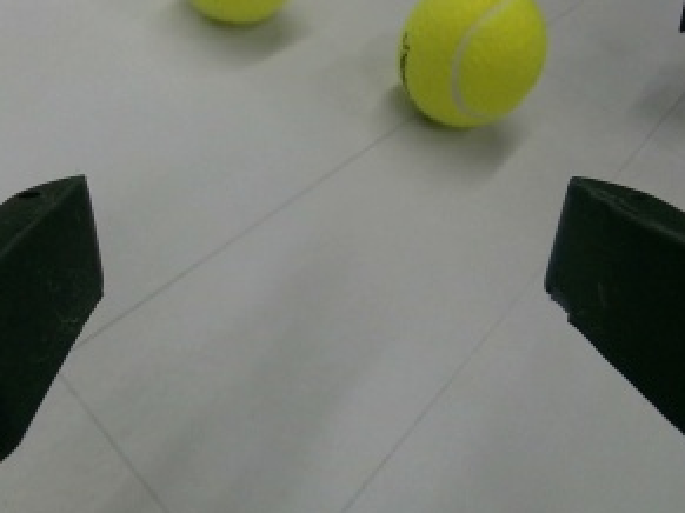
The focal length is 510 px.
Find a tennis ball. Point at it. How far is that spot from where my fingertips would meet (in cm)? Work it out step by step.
Where the fingertips would meet: at (314, 222), depth ≈ 10.8 cm
Tennis ball: at (474, 43), depth ≈ 21.0 cm
Forward = object depth - fingertip depth = 21.0 - 10.8 = 10.2 cm
Right of the fingertips ≈ 7.1 cm
Down from the fingertips ≈ -7.9 cm
Straight-line distance = sqrt(forward^2 + right^2 + down^2) = sqrt(10.2^2 + 7.1^2 + (-7.9)^2) = 14.7 cm
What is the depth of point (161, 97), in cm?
23.6
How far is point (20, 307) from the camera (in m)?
0.071
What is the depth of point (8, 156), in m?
0.203
